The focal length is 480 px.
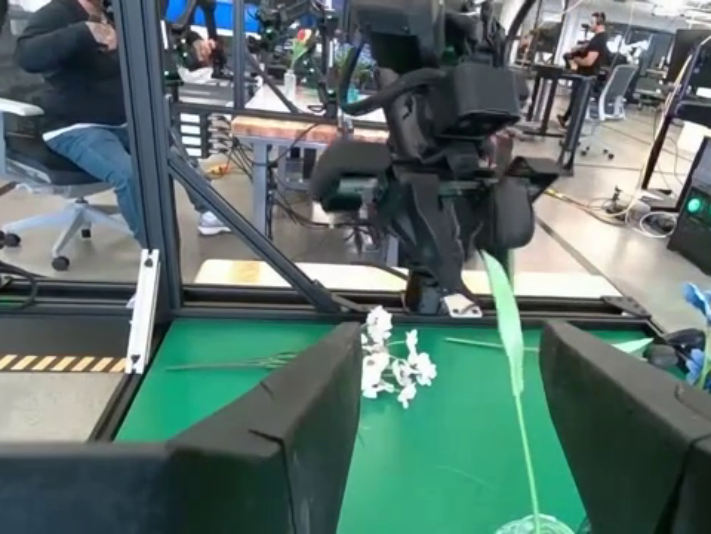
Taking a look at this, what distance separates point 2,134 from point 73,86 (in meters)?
0.47

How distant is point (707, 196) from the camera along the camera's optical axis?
2998 millimetres

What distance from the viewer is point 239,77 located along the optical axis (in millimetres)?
1943

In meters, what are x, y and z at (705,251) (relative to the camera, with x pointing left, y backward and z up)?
(-2.315, -2.966, 0.103)

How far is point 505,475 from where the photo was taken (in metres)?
0.47

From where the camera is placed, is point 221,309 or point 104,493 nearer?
point 104,493

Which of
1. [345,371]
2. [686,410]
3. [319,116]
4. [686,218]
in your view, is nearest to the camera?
[686,410]

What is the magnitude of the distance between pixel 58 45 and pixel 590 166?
4.62 m

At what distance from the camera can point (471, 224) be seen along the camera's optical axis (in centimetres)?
33.9

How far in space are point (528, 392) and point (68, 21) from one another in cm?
208.0

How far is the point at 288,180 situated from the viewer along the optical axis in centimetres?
310.3

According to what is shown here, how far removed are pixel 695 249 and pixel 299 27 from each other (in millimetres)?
2860

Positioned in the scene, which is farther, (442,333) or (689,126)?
(689,126)

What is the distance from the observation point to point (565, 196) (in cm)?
404.5

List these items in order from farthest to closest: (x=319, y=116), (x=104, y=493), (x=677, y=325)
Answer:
(x=677, y=325)
(x=319, y=116)
(x=104, y=493)

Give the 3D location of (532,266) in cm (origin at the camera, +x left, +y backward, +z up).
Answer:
(-108.1, -285.1, 0.5)

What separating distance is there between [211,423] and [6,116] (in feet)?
8.78

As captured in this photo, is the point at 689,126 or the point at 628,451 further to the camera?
the point at 689,126

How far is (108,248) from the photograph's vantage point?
2627mm

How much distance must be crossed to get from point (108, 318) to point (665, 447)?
709mm

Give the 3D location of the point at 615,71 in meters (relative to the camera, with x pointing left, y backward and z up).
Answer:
(-2.683, -4.711, 2.013)

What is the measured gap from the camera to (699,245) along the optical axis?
3013 millimetres

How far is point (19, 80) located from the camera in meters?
2.10
